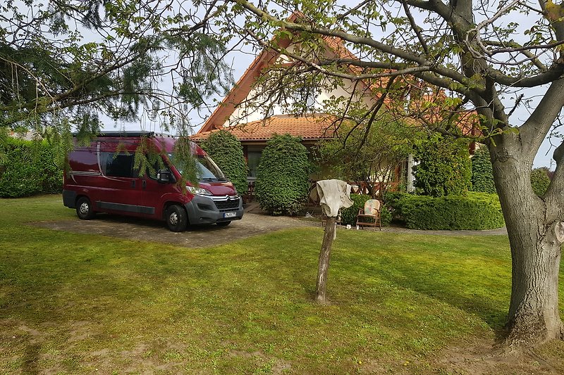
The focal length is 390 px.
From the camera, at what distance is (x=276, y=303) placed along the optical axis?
16.7 feet

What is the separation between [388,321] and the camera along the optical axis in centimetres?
456

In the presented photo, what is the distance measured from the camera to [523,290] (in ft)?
13.7

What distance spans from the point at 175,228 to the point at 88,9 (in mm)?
6156

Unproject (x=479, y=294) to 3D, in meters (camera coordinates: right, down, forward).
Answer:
(2.94, 1.59, 5.75)

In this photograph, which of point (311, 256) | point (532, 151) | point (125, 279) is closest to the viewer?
point (532, 151)

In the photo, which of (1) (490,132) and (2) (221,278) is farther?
(2) (221,278)

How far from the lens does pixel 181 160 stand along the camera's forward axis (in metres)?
4.58

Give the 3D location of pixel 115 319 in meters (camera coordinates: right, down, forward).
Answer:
(-1.91, 1.51, 4.43)

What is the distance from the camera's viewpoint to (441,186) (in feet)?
40.3

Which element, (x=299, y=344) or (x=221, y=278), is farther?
(x=221, y=278)

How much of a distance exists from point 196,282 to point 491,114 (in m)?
4.57

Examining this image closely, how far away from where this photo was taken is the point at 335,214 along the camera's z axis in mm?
5152

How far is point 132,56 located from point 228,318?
322 centimetres

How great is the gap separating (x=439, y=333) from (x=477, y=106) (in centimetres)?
254

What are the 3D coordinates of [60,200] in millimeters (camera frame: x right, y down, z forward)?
(-10146, 581, 17672)

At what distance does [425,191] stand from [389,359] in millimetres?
9588

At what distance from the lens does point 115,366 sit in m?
3.38

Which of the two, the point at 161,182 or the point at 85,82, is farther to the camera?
the point at 161,182

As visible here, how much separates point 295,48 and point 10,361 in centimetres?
489

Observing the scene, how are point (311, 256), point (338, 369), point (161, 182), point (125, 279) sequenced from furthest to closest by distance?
1. point (161, 182)
2. point (311, 256)
3. point (125, 279)
4. point (338, 369)

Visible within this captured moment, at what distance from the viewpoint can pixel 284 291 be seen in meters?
5.59

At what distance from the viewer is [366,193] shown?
13133 millimetres
